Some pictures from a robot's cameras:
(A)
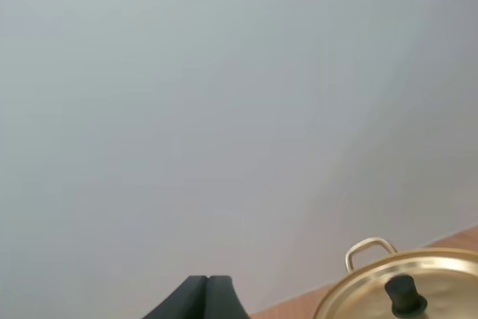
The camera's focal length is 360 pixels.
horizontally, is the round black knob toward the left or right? Right
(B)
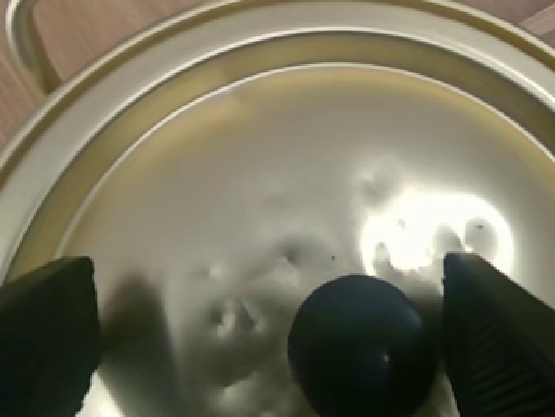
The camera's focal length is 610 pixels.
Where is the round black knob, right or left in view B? Right
